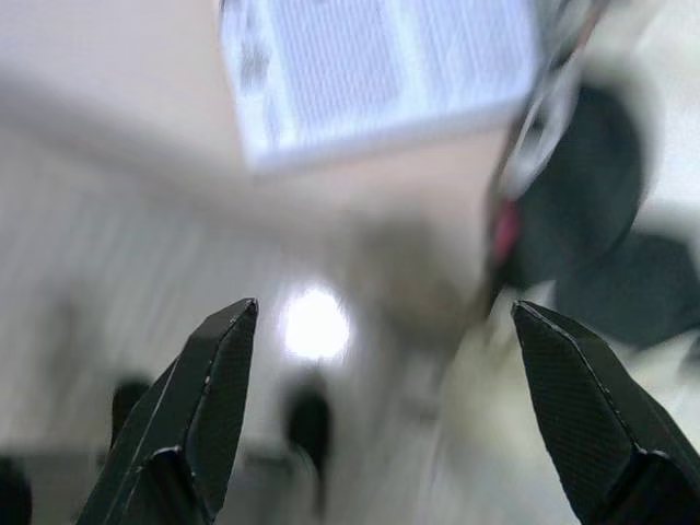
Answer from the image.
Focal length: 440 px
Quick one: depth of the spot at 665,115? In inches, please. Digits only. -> 6.3
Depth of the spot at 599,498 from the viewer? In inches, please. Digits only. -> 2.9
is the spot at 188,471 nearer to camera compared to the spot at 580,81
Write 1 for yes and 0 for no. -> 1
